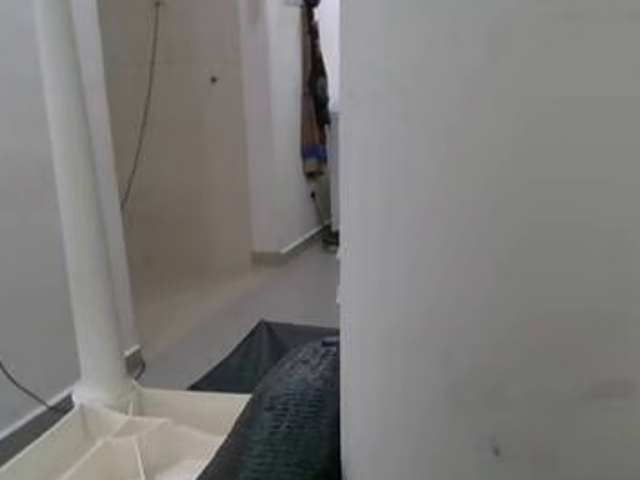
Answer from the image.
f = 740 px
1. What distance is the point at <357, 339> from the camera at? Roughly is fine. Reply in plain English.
It's 0.06 m away.
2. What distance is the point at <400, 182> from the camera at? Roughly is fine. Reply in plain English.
It's 0.06 m away.
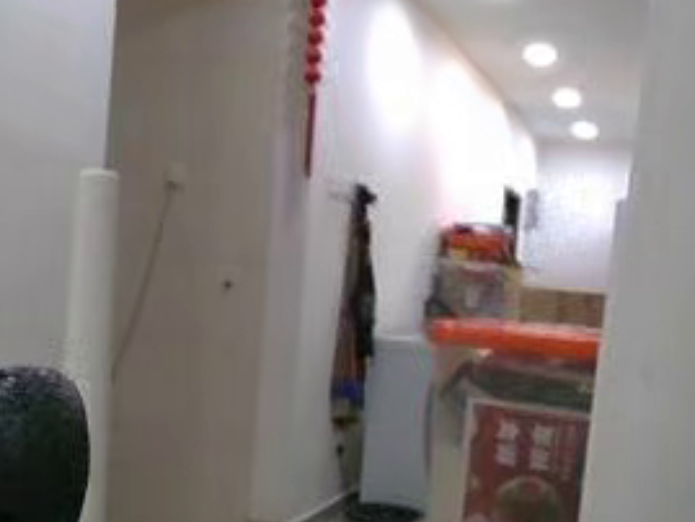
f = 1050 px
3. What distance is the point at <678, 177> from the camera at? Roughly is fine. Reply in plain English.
It's 0.11 m away.
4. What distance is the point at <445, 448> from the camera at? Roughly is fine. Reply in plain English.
It's 1.17 m away.
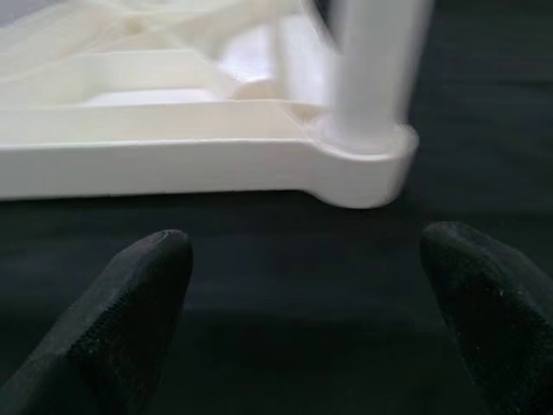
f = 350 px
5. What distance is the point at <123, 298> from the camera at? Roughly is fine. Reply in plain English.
It's 0.07 m away.
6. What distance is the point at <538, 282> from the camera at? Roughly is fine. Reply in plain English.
It's 0.06 m away.
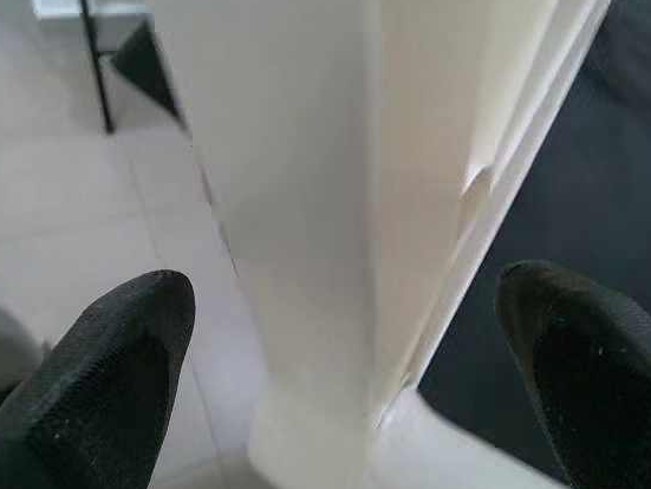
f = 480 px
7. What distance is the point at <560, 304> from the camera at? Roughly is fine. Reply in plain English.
It's 0.08 m away.
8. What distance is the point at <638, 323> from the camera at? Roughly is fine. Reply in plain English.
It's 0.07 m away.
